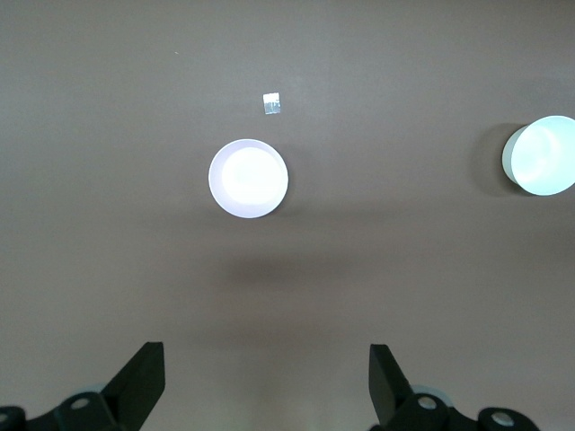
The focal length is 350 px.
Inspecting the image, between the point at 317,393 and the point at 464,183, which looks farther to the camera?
the point at 317,393

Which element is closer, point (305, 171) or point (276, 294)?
point (305, 171)

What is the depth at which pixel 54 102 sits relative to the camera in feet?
1.77

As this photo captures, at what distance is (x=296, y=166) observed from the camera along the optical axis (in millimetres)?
564

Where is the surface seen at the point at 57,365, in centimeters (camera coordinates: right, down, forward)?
(-43.3, 27.2, 64.3)

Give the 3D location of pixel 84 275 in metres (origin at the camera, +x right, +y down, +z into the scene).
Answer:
(-0.359, 0.098, 0.604)

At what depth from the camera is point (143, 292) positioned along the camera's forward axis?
611mm

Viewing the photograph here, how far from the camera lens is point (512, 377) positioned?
2.099 feet

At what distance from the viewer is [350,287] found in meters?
0.61

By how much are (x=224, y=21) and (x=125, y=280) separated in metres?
0.46

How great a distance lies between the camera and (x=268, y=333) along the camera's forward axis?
0.63 meters

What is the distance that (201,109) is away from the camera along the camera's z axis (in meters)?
0.54

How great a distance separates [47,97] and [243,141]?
31.3 cm

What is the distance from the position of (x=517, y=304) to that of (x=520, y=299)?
11mm

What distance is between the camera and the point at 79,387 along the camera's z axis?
652 millimetres

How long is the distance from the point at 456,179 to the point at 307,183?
244 millimetres

